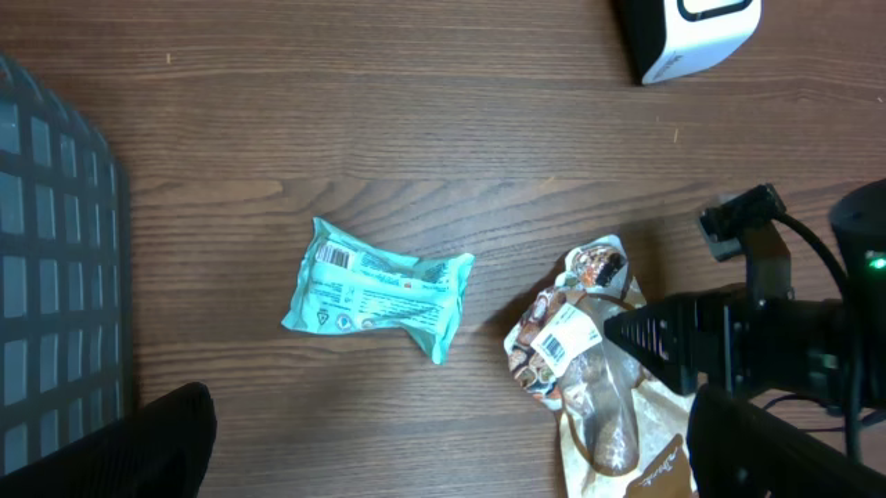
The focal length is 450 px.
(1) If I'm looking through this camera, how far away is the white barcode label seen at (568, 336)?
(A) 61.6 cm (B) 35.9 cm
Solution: B
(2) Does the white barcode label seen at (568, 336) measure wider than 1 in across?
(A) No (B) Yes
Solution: B
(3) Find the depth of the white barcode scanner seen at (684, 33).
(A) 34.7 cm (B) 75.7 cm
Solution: A
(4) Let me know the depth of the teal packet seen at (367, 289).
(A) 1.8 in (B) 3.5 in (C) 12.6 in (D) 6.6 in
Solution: C
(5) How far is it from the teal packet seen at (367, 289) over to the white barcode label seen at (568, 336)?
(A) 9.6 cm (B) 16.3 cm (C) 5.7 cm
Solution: B
